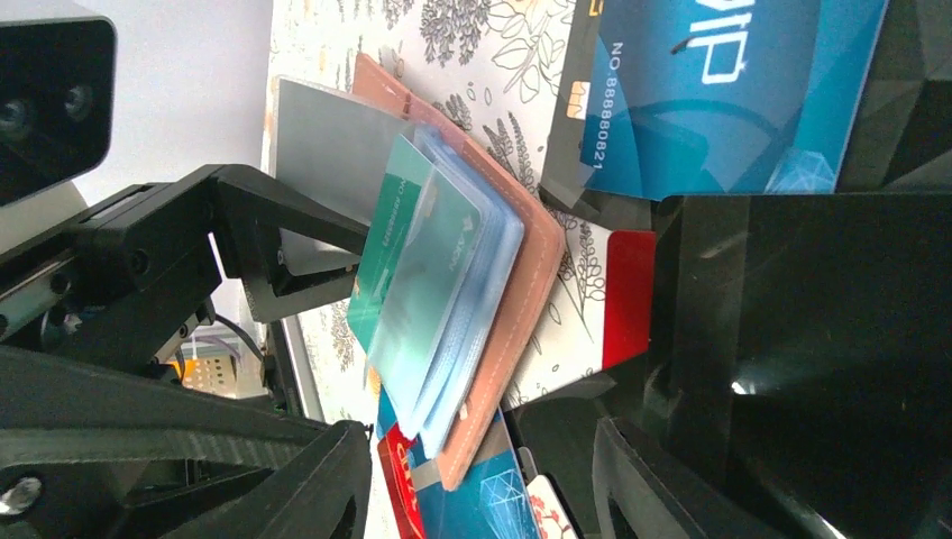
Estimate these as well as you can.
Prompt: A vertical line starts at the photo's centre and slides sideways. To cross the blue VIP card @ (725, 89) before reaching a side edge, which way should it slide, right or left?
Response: Right

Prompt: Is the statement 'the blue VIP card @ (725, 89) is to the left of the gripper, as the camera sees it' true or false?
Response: False

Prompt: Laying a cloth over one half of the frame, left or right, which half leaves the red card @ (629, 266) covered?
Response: Right

